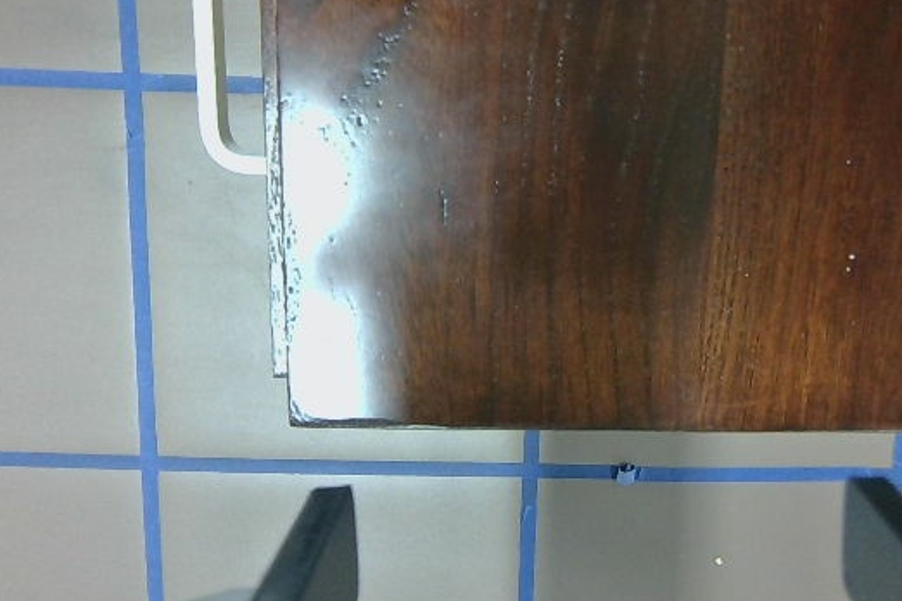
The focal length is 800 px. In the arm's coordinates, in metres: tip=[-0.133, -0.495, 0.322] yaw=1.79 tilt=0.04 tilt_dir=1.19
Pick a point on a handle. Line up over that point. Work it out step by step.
Handle: at (213, 126)
Spot straight below the gripper: (558, 331)
Error right in the image ≈ -0.128 m
Error up in the image ≈ 0.072 m
Image right, in the arm's axes = (cos(yaw), sin(yaw)) = (cos(1.79), sin(1.79)) = (-0.217, 0.976)
Image up, in the arm's axes = (-sin(yaw), cos(yaw)) = (-0.976, -0.217)
Move = error right * image right + error up * image up = -0.128 * (-0.217, 0.976) + 0.072 * (-0.976, -0.217) = (-0.042, -0.141) m
Goal = tip + move = (-0.133, -0.495) + (-0.042, -0.141) = (-0.175, -0.636) m
Distance to move = sqrt((-0.042)^2 + (-0.141)^2) = 0.147 m
Lined up already (within 0.02 m)? 0.147 >= 0.02, so no
